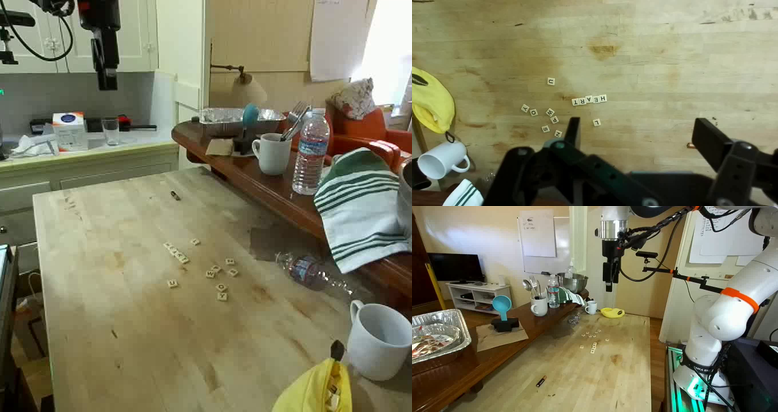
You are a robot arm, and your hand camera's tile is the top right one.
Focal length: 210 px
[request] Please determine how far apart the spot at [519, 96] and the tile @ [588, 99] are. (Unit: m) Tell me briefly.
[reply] Between the spot at [519, 96] and the tile @ [588, 99], the distance is 0.197 metres.
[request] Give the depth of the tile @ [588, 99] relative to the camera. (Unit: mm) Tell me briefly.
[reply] The tile @ [588, 99] sits 558 millimetres from the camera.
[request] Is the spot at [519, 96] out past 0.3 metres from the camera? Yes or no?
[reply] yes
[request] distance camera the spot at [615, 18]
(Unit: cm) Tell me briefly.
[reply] The distance from the camera to the spot at [615, 18] is 48.5 centimetres.
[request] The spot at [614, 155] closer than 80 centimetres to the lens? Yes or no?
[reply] yes
